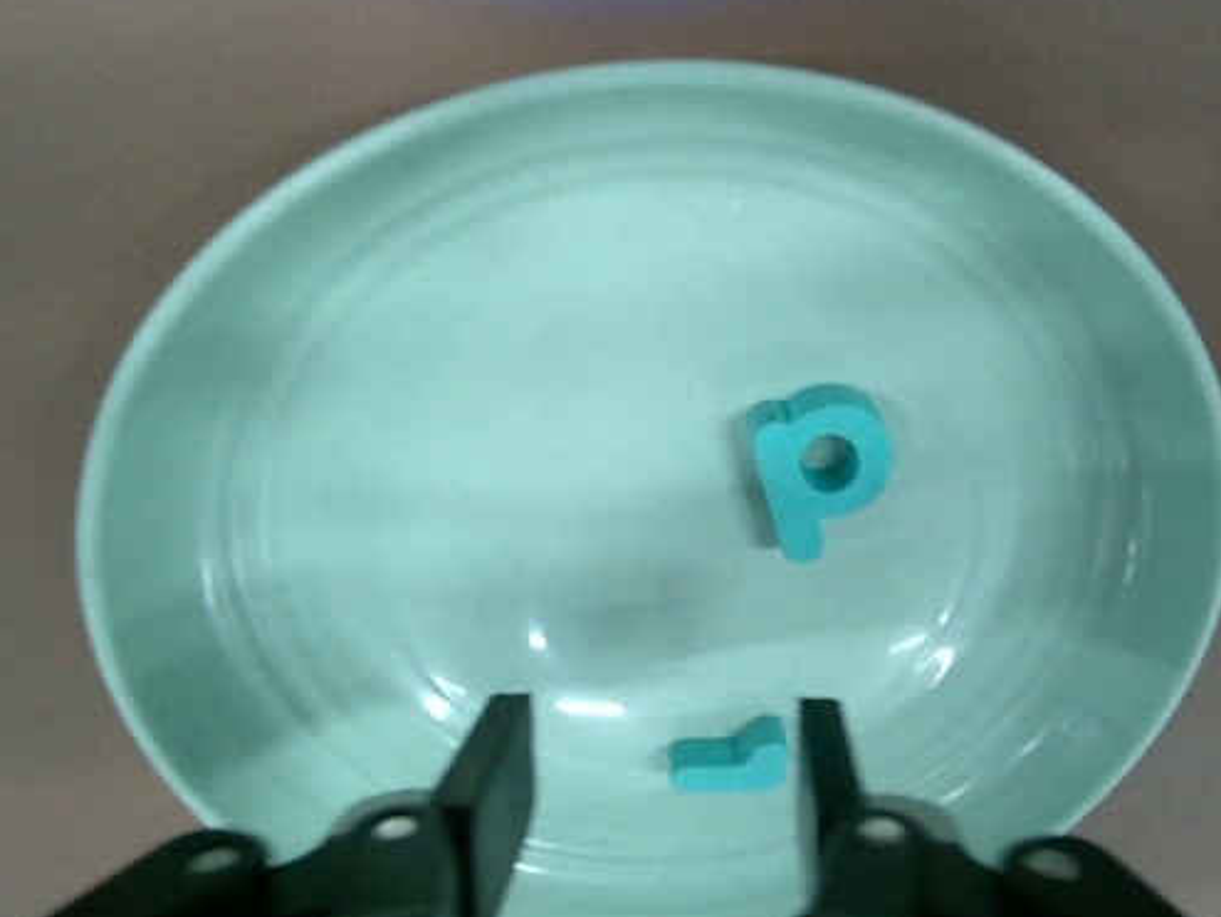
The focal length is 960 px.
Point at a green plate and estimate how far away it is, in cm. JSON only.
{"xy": [283, 404], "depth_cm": 16.0}
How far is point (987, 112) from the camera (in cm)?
15.7
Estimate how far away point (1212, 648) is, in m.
0.218
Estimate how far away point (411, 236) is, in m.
0.148
